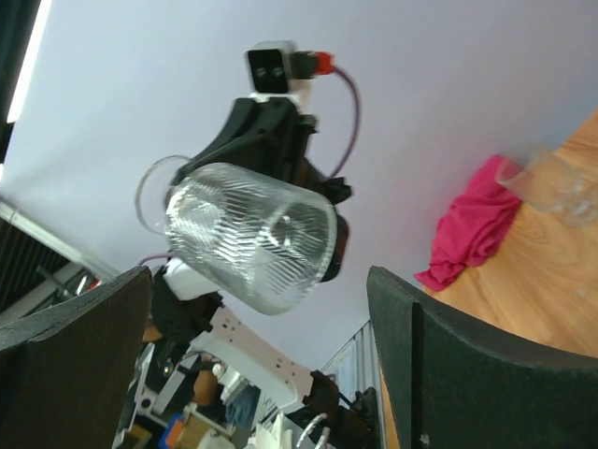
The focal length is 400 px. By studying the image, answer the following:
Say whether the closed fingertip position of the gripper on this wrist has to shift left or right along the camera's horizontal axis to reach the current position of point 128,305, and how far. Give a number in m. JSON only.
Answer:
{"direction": "left", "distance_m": 0.038}

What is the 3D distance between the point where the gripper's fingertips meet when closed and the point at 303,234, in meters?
0.040

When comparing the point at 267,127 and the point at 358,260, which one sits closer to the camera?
the point at 267,127

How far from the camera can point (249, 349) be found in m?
0.602

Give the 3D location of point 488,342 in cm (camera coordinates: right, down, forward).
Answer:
(3.6, 2.3, 7.9)

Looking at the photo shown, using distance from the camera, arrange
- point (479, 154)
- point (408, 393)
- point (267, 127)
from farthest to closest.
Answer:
point (479, 154) > point (267, 127) > point (408, 393)

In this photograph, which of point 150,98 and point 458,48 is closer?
point 458,48

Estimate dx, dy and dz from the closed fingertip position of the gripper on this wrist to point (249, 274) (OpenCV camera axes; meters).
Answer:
(-0.007, 0.004, 0.036)

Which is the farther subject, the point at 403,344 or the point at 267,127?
the point at 267,127

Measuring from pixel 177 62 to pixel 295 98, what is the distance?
0.512 m

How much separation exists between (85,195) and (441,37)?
81.5 cm

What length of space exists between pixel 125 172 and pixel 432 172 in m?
0.651

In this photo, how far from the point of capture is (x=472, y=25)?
2.280 feet

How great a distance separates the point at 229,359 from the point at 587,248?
0.500 metres

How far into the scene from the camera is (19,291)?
4.008 m

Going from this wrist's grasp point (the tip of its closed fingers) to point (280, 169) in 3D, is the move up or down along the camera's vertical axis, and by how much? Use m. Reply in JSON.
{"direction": "up", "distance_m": 0.064}

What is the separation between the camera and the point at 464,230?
72.2 centimetres

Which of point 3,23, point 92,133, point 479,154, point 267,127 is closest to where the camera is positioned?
point 267,127

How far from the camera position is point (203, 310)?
57.9 centimetres

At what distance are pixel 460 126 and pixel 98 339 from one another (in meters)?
0.776

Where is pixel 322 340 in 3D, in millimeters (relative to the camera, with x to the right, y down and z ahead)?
(56, 285, 991)

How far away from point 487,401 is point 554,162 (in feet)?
1.813

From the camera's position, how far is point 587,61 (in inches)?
27.45

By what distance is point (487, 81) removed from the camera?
72.6 cm

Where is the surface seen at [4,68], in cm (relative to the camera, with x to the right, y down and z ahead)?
(-173.1, -91.3, 222.4)

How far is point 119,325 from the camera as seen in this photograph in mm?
115

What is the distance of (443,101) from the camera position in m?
0.747
